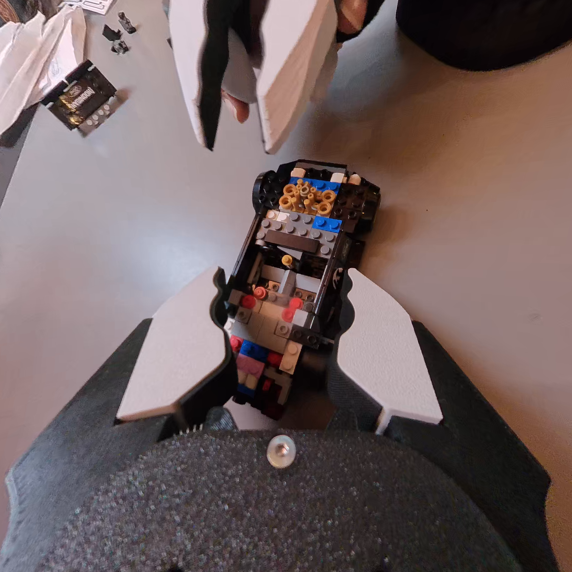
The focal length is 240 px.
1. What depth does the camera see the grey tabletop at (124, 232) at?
208 mm
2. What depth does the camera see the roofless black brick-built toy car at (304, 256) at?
139 mm
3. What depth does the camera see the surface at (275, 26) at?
94 mm
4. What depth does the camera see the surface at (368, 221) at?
138 mm
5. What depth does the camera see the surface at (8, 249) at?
236 mm
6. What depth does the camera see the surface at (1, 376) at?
194 mm
